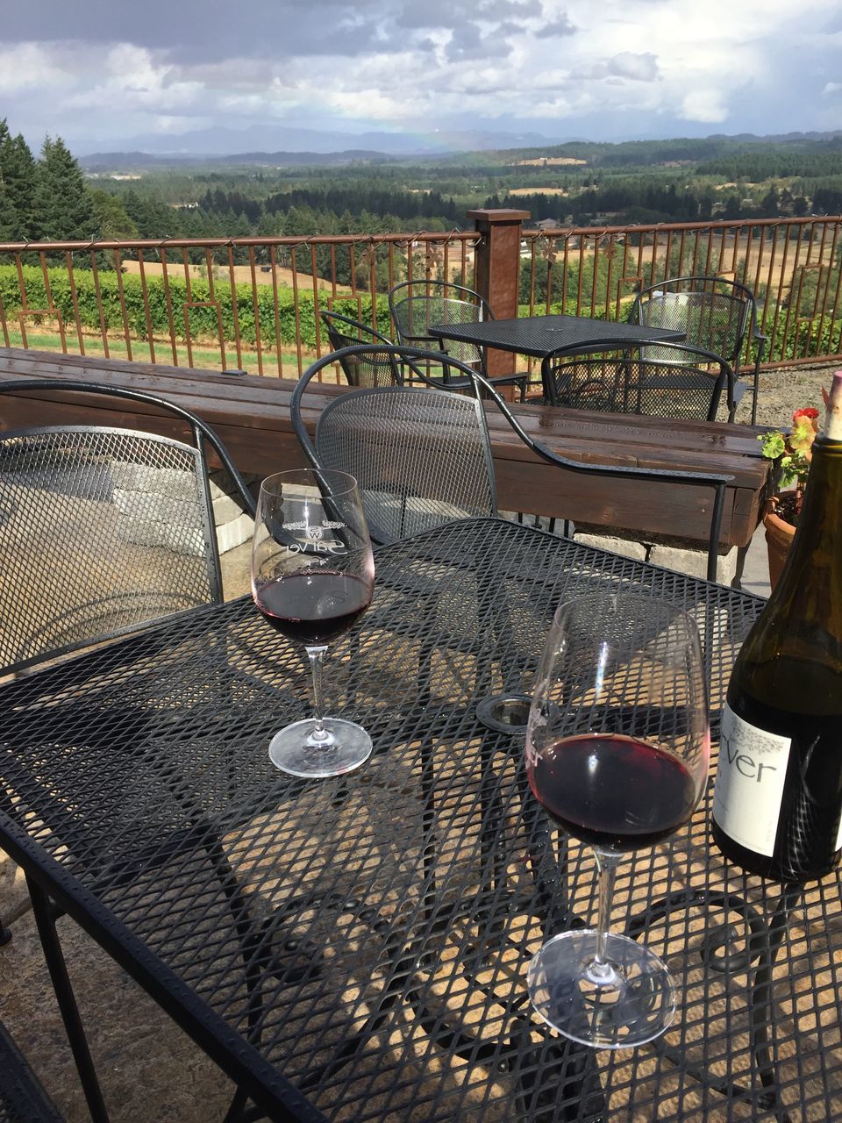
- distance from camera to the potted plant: 232 cm.
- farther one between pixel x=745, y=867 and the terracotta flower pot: The terracotta flower pot.
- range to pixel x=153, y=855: 117 cm.
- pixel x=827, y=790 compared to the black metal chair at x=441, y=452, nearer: Pixel x=827, y=790.
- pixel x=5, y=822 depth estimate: 120 cm.
